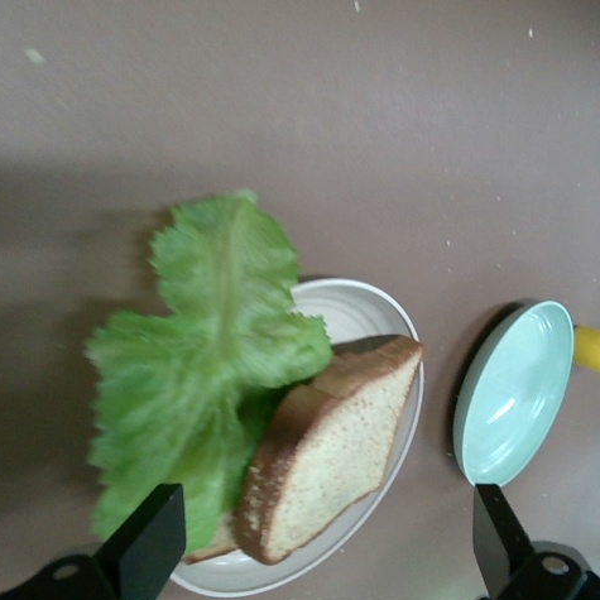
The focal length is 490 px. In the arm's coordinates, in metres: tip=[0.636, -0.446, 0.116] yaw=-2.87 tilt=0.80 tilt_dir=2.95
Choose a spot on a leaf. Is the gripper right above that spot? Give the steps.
Leaf: at (205, 366)
Going straight down, the gripper lands at: (223, 404)
Offset right in the picture ~ -0.003 m
Offset up in the picture ~ 0.018 m
Picture right, in the arm's axes = (cos(yaw), sin(yaw)) = (cos(-2.87), sin(-2.87)) = (-0.963, -0.268)
Picture up, in the arm's axes = (-sin(yaw), cos(yaw)) = (0.268, -0.963)
Move = offset right * picture right + offset up * picture up = -0.003 * (-0.963, -0.268) + 0.018 * (0.268, -0.963) = (0.008, -0.017) m
Goal = tip + move = (0.636, -0.446) + (0.008, -0.017) = (0.644, -0.463) m
Distance to move = sqrt(0.008**2 + (-0.017)**2) = 0.019 m
Lined up (within 0.02 m)? 0.019 < 0.02, so yes
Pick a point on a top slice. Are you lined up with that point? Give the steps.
Top slice: at (331, 456)
Going straight down, the gripper lands at: (223, 404)
Offset right in the picture ~ 0.042 m
Offset up in the picture ~ -0.043 m
Picture right, in the arm's axes = (cos(yaw), sin(yaw)) = (cos(-2.87), sin(-2.87)) = (-0.963, -0.268)
Picture up, in the arm's axes = (-sin(yaw), cos(yaw)) = (0.268, -0.963)
Move = offset right * picture right + offset up * picture up = 0.042 * (-0.963, -0.268) + (-0.043) * (0.268, -0.963) = (-0.052, 0.030) m
Goal = tip + move = (0.636, -0.446) + (-0.052, 0.030) = (0.584, -0.416) m
Distance to move = sqrt((-0.052)**2 + 0.030**2) = 0.060 m
Lined up (within 0.02 m)? 0.060 >= 0.02, so no
